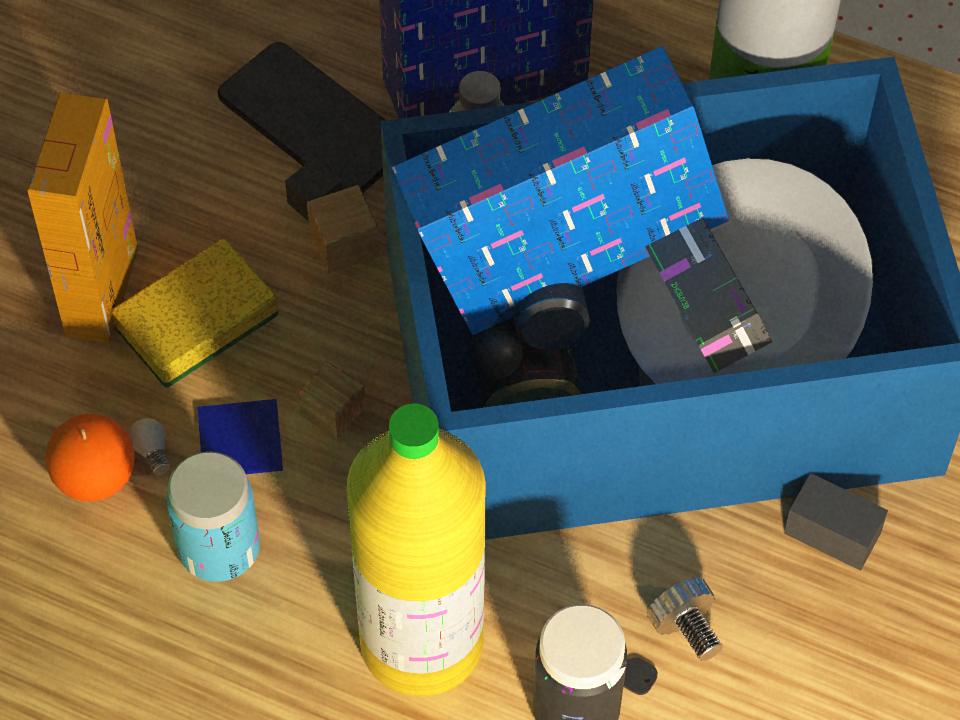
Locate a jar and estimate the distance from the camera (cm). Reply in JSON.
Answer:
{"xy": [213, 516], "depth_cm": 174.8}

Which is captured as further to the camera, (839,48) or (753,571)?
(839,48)

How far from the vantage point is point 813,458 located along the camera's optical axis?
1.82 m

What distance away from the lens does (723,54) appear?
1.90 metres

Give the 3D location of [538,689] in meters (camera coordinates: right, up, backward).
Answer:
(0.040, -0.223, -1.720)

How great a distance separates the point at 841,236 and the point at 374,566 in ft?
1.44

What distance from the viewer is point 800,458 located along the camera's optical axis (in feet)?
5.96

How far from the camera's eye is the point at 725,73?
1.91m

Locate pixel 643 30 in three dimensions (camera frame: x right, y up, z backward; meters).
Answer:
(0.134, 0.271, -2.087)

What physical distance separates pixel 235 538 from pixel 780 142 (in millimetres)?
508

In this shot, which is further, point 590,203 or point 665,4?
point 665,4

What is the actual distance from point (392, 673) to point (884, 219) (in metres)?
0.50

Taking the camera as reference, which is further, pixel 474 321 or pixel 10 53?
pixel 10 53

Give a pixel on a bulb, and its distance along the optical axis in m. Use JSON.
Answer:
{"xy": [150, 443], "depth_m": 1.861}

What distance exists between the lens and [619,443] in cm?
175.3

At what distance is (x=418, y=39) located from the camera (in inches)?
76.05

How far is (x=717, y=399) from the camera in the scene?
172.1 cm

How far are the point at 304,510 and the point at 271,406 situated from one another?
0.294 ft

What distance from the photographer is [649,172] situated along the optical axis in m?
1.72
